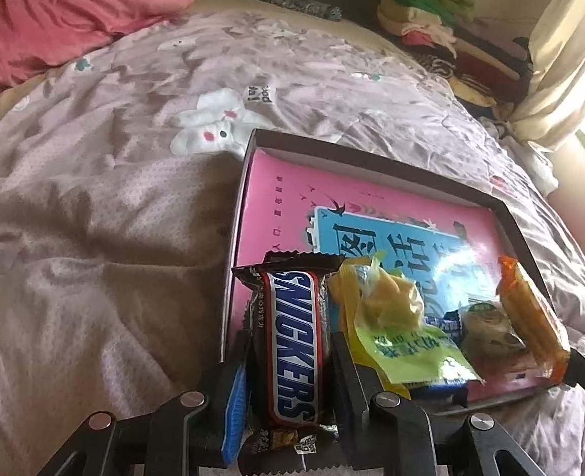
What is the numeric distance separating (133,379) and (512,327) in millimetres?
230

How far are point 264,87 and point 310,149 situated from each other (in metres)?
0.152

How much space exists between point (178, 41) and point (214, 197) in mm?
451

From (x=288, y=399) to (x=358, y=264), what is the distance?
0.103 metres

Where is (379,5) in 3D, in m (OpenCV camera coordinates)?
(0.521, -1.433, 1.466)

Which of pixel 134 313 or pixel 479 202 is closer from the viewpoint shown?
pixel 134 313

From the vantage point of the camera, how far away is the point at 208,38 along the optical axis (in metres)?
0.509

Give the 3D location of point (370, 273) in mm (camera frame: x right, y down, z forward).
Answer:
(43, 20, 169)

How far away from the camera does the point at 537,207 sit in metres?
0.459

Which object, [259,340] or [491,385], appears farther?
[491,385]

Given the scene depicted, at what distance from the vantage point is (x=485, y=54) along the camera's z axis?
4.255ft

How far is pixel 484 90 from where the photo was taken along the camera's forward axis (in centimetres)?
138.9

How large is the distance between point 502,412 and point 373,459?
0.642 feet

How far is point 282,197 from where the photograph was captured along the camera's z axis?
0.250m

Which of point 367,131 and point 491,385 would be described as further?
point 367,131

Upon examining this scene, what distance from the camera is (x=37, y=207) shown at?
0.161 m

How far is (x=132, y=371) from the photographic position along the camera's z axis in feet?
0.419

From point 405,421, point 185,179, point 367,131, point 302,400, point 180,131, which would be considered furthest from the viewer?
point 367,131

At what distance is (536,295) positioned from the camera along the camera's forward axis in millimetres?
167

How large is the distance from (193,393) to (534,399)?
0.275m

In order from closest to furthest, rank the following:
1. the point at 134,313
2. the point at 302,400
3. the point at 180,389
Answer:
the point at 302,400 < the point at 180,389 < the point at 134,313

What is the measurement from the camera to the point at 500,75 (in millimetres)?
1329

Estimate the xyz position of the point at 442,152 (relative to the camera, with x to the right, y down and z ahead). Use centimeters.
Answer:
(23.6, -13.8, 44.2)
